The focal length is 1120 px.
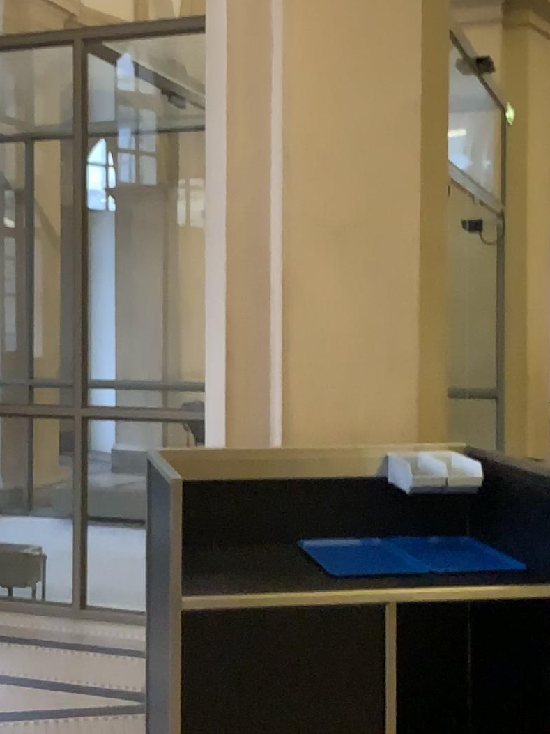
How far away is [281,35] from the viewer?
13.4 ft

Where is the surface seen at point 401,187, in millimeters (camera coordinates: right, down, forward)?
(471, -665, 4165)

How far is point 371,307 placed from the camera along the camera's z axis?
4180 mm

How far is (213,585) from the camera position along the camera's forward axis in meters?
3.61

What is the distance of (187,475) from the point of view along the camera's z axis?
3964 mm

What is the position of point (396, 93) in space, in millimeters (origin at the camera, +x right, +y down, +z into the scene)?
(453, -1018, 4167)

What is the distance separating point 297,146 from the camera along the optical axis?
13.4 ft

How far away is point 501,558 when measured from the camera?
3761 mm

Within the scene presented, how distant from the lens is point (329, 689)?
132 inches

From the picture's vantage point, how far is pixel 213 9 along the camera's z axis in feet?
14.0

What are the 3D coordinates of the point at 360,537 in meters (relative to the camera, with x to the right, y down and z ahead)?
(0.29, 0.59, 3.93)

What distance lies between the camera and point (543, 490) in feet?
11.7

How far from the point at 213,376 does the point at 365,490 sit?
0.77m

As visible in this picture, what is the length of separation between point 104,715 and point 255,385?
1529 mm
